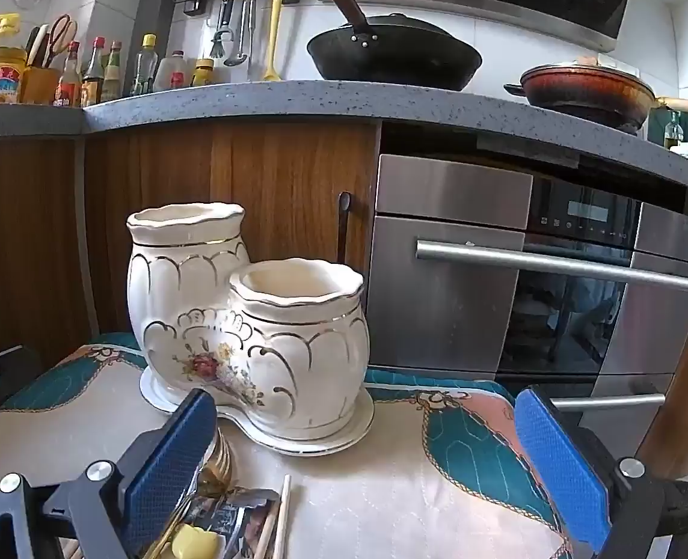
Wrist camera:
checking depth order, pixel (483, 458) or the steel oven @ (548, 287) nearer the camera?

pixel (483, 458)

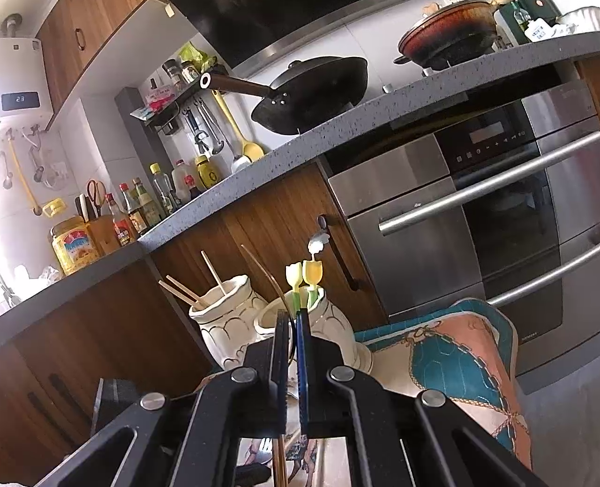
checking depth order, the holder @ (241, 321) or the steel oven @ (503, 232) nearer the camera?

the holder

